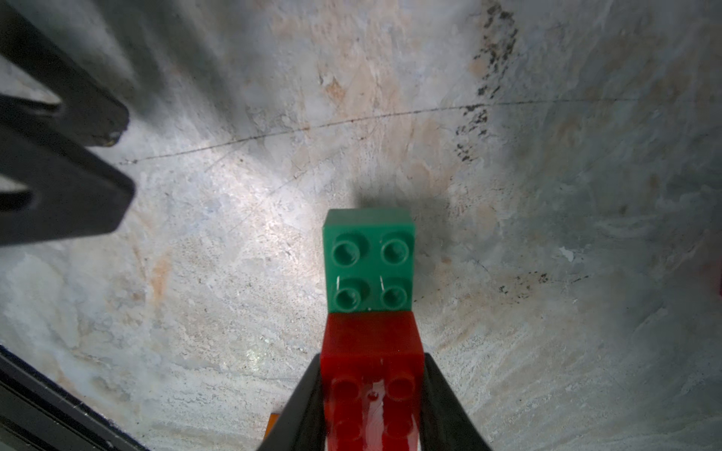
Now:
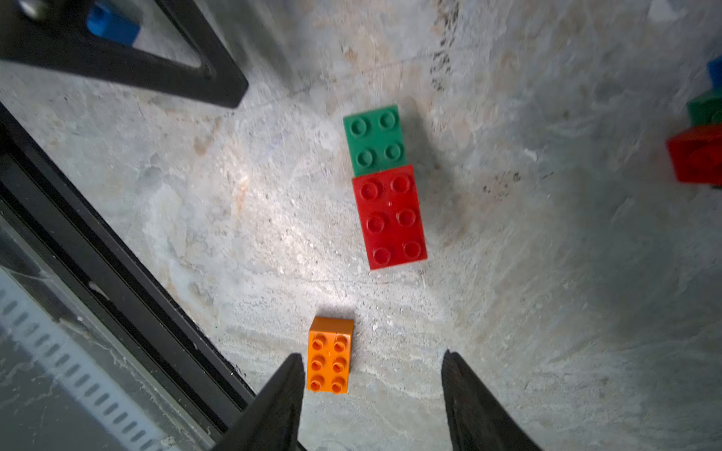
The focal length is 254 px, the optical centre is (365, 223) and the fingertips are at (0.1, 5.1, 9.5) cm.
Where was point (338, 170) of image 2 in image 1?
[307, 254]
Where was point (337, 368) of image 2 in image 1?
out of view
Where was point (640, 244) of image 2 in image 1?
[658, 353]
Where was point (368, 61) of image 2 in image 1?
[363, 104]
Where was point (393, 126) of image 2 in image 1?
[403, 260]
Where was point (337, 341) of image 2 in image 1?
out of view
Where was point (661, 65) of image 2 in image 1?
out of view
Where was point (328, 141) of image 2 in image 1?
[294, 215]
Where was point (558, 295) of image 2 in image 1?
[558, 396]
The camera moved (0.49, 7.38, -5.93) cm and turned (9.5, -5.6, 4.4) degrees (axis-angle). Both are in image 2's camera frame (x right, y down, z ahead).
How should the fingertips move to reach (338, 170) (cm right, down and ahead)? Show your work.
In image 1: (307, 254)
Lens distortion: small
With the camera's turn undone = (307, 254) rotated by (-9.5, 5.6, -4.4) degrees = (335, 301)
Parallax in y = 301 − 170 = 131 px
Pixels from centre = 301 − 223 = 78 px
Depth = (focal length × move down − pixels from centre × move ahead) / parallax = (254 × 7.38 − 78 × (-5.93)) / 131 = (1874.52 − (-462.54)) / 131 = 2337.06 / 131 = 17.8 cm
Right of the camera ≈ -1.9 cm
Down from the camera ≈ -3.5 cm
From the fingertips = (right, down, depth) − fingertips = (-1.9, -3.5, 17.8) − (0.1, 5.1, 9.5) = (-2.0, -8.6, 8.3) cm
Between the fingers? no
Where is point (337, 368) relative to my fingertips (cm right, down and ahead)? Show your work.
In image 1: out of view, so can't triangulate
Depth ≈ 19.3 cm
Right of the camera ≈ -2.2 cm
Down from the camera ≈ 10.3 cm
From the fingertips = (right, down, depth) − fingertips = (-2.2, 10.3, 19.3) − (0.1, 5.1, 9.5) = (-2.3, 5.2, 9.8) cm
Between the fingers? no
